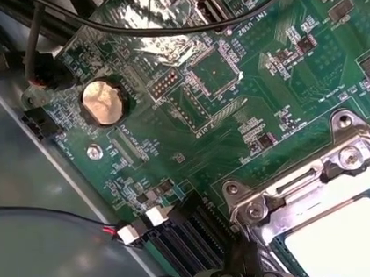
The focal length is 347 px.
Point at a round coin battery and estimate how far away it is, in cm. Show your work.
Location: (101, 101)
Opposite edges: (102, 81), (102, 124)
Span in the image = 124 − 81 = 43 px
Actual span ≈ 2.0 cm
Depth = focal length × actual span / span in the image = 347 × 2.0 / 43 = 16.1 cm
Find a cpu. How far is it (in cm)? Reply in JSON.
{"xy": [354, 238], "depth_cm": 14.4}
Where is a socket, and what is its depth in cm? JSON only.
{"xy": [284, 200], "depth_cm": 14.8}
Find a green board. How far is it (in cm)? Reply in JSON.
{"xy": [223, 76], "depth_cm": 14.1}
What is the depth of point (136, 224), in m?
0.16
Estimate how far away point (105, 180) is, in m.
0.18
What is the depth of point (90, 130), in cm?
16.9
